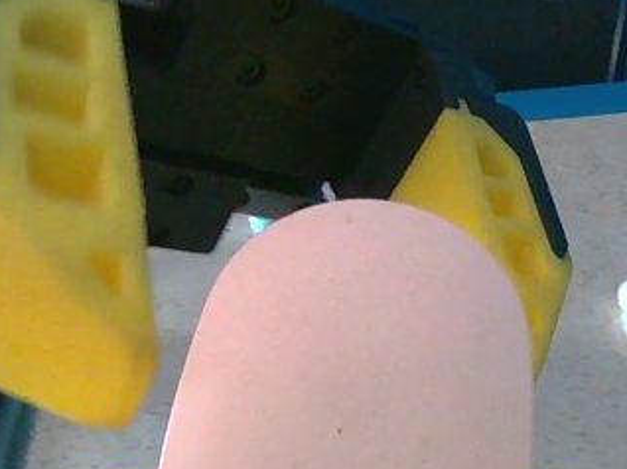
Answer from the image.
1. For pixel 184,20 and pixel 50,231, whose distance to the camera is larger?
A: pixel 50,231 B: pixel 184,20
B
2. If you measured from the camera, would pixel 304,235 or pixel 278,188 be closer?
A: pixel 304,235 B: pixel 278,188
A
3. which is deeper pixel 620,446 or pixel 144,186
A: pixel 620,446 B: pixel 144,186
A
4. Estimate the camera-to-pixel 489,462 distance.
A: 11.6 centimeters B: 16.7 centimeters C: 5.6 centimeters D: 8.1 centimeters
D
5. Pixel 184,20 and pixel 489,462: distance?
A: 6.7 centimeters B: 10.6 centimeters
B
